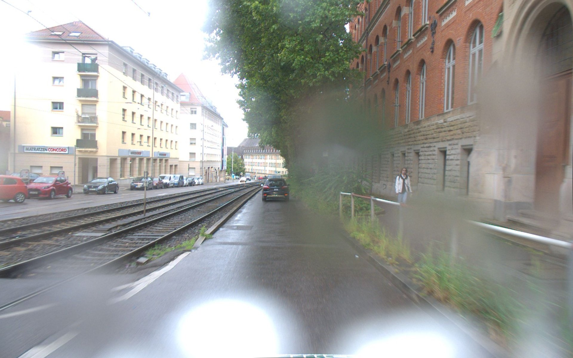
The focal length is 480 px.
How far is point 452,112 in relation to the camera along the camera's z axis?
63.0 feet

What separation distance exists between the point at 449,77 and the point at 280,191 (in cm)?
1375

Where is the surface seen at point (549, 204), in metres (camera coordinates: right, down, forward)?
(6.07, 0.63, 11.35)

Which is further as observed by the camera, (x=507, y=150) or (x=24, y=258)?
(x=507, y=150)

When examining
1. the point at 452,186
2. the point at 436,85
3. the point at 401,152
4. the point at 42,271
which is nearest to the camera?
the point at 42,271

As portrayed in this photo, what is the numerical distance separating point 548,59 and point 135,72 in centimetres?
6194

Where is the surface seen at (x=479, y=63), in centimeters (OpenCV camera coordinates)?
(690, -391, 1766)

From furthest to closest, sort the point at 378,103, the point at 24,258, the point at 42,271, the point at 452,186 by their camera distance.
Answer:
the point at 378,103, the point at 452,186, the point at 24,258, the point at 42,271

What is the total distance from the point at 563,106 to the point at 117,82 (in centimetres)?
5585

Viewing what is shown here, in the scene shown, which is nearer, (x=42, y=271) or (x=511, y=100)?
(x=42, y=271)

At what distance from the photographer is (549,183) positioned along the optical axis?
11.4 meters

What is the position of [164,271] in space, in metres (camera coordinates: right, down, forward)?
(-2.06, 1.48, 7.81)

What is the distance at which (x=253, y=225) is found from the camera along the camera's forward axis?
15781 mm

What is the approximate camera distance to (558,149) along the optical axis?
1100 cm

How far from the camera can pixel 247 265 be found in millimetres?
8690

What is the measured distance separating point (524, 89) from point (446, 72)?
9501mm

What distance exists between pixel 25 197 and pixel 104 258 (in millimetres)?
20752

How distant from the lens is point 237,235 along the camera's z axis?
12.5 m

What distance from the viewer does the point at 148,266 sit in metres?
8.29

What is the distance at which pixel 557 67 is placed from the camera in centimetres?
1128

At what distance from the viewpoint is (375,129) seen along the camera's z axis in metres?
37.0

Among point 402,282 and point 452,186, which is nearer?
point 402,282

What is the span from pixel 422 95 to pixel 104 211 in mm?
16338
